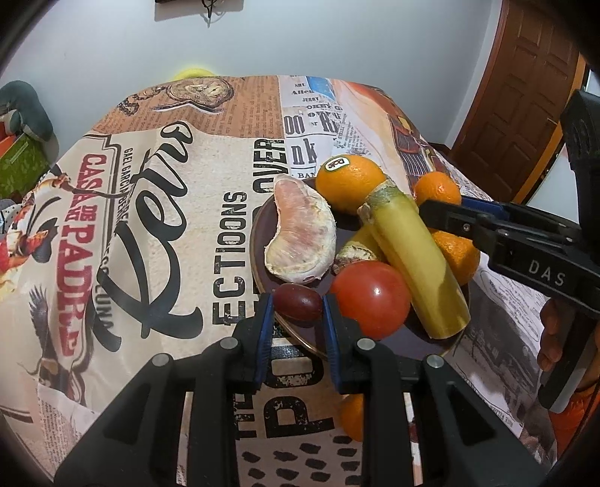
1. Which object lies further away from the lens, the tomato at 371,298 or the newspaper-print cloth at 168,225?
The newspaper-print cloth
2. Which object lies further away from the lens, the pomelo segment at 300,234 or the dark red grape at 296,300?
The pomelo segment
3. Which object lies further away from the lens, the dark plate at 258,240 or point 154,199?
Point 154,199
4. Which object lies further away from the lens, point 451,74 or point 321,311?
Point 451,74
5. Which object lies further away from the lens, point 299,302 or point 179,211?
Point 179,211
